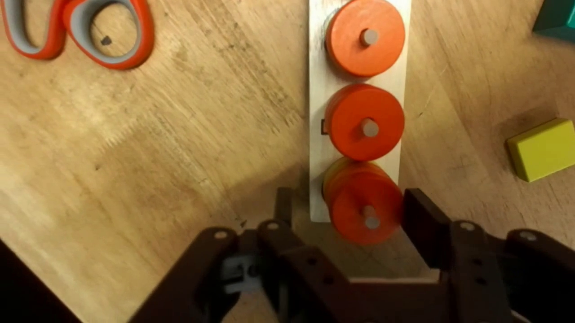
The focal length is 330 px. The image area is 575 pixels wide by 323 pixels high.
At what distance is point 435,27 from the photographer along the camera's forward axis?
0.183 metres

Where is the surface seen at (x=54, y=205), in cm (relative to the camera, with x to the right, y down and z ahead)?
(-15.4, 2.8, 21.8)

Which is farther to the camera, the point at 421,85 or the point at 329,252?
the point at 329,252

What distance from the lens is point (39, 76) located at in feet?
0.638

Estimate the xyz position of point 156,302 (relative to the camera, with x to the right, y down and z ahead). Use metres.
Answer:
(-0.034, 0.036, 0.085)

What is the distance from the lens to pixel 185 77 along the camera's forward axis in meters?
0.193

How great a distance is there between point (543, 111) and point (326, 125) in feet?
0.441

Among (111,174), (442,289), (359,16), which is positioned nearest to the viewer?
(442,289)

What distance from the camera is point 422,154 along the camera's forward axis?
0.667ft

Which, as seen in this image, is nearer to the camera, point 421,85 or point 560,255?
point 560,255

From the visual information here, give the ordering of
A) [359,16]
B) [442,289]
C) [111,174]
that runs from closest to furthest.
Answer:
1. [442,289]
2. [359,16]
3. [111,174]

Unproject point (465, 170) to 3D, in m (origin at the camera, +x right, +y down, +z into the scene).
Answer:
(0.110, 0.004, 0.205)

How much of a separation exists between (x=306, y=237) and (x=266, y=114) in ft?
0.283

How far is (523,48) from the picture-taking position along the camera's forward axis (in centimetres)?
18.5

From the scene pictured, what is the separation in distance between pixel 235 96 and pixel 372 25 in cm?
8.6

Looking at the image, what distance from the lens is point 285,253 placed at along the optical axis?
9.9 cm

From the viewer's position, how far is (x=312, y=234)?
0.721 feet

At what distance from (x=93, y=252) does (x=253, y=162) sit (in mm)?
130

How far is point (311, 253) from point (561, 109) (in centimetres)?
19.0

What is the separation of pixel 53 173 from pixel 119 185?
42 millimetres

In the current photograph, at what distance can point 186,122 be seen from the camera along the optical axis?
200mm

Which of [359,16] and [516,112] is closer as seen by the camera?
[359,16]

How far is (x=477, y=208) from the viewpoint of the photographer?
0.697 ft
